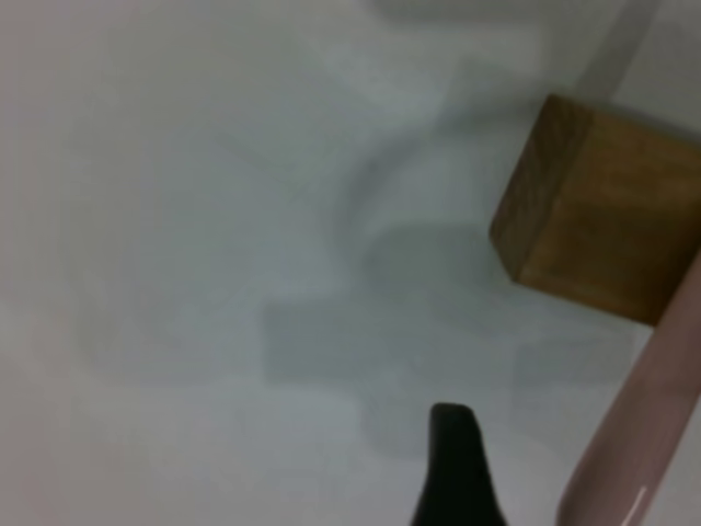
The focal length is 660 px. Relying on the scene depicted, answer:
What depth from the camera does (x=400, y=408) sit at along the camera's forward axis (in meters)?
0.17

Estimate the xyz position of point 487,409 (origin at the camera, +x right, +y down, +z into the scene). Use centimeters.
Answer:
(3.6, 3.6, 16.9)

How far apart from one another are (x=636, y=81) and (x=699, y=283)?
0.170 feet

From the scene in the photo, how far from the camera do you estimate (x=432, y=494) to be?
9.1cm

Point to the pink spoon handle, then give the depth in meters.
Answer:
[635,439], 0.111 meters

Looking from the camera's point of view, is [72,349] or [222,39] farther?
[72,349]

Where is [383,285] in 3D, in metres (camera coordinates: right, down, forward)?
(0.009, 0.004, 0.159)

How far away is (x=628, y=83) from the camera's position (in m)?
0.14

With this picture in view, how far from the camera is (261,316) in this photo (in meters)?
0.16

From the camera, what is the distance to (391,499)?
17.9 centimetres

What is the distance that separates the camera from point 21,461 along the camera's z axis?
180 mm

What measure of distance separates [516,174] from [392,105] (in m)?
0.03

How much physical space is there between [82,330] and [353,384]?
6.8 centimetres

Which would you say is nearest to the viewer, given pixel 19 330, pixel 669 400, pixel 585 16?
pixel 669 400

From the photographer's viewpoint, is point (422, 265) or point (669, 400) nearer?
point (669, 400)

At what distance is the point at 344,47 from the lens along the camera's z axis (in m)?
0.14

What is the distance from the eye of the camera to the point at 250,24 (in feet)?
0.47

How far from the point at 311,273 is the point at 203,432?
0.05 m
